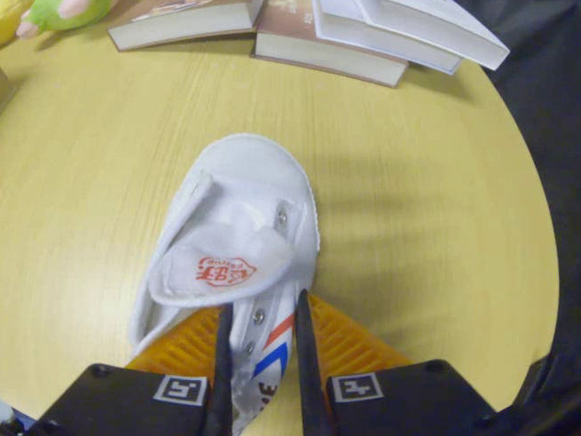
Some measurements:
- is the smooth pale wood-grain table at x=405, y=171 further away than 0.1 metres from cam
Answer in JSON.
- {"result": true}
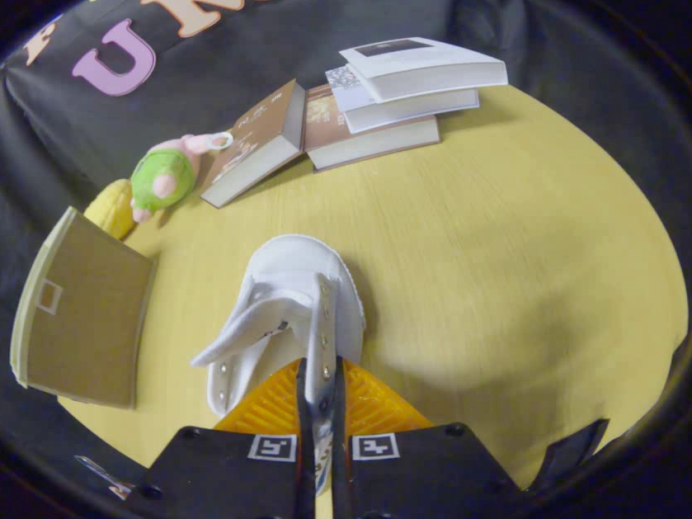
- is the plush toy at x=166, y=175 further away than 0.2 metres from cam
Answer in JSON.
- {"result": true}
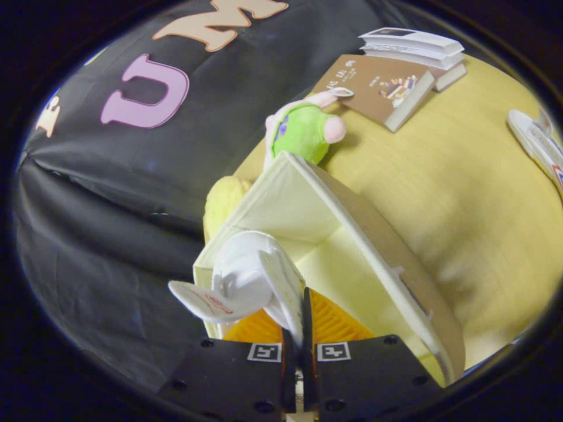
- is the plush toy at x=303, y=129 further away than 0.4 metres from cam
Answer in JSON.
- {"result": false}
